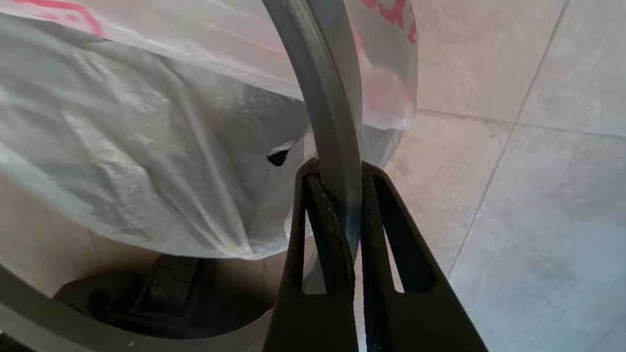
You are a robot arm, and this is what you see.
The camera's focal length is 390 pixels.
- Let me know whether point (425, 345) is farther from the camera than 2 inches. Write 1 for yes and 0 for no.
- 1
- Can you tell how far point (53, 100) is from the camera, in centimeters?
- 22.3 centimeters.
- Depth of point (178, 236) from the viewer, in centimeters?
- 24.7 centimeters.
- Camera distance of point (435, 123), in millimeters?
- 474 millimeters.
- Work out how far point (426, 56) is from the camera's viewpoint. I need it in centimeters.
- 43.2 centimeters.
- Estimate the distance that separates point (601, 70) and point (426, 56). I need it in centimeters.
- 18.7 centimeters.
